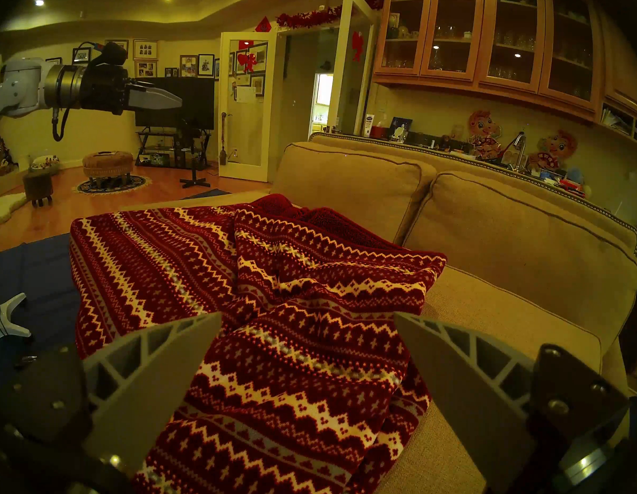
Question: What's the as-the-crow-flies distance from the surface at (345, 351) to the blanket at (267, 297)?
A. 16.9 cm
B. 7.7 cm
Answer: A

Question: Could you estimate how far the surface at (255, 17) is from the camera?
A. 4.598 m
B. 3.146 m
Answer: B

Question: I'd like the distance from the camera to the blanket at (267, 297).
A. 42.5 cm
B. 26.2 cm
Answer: A

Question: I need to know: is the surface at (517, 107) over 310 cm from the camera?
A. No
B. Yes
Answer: A

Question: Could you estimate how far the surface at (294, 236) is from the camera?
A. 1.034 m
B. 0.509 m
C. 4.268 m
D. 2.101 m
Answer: B

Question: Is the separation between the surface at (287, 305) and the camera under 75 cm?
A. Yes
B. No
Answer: A

